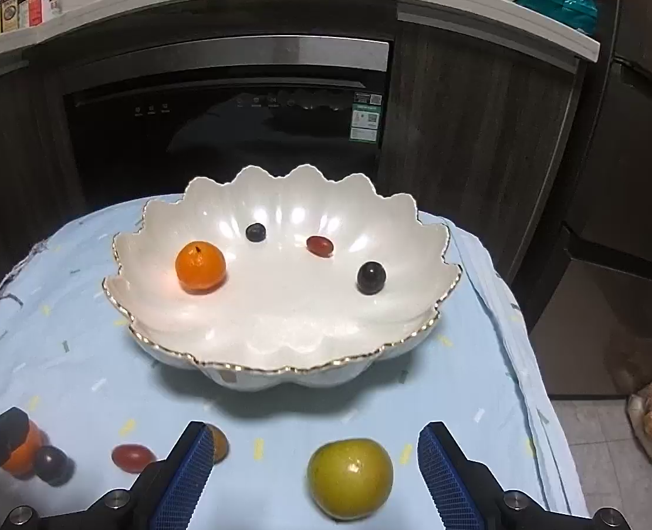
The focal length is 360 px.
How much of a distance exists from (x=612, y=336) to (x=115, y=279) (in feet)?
2.951

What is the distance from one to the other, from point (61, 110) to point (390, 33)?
59.1 centimetres

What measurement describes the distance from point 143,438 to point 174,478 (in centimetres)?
16.3

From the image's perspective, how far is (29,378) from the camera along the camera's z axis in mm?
222

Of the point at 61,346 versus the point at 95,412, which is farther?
the point at 61,346

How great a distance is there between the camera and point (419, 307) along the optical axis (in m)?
0.271

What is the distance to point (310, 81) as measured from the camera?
51.5 centimetres

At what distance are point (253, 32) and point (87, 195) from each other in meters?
0.463

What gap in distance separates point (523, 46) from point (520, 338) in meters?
0.462

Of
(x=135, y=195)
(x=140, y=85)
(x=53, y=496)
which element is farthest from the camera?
(x=135, y=195)

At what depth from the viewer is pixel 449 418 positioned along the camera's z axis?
0.228 metres

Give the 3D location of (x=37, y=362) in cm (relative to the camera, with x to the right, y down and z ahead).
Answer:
(-25.3, 7.3, 23.6)

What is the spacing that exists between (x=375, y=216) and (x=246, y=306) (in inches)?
6.27

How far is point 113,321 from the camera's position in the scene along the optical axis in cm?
28.4

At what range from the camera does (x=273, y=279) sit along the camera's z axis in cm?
33.5

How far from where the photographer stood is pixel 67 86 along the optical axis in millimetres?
489

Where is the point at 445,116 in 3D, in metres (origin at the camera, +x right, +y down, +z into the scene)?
(0.190, -0.246, 0.533)

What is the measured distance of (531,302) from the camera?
64.4 centimetres

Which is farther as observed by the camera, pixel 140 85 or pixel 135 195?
pixel 135 195

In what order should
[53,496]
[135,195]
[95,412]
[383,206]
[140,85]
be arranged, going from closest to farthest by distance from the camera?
1. [53,496]
2. [95,412]
3. [383,206]
4. [140,85]
5. [135,195]

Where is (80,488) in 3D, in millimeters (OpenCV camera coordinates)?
(-161, 136, 161)

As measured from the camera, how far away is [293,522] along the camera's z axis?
0.167m

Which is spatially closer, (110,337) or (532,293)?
(110,337)
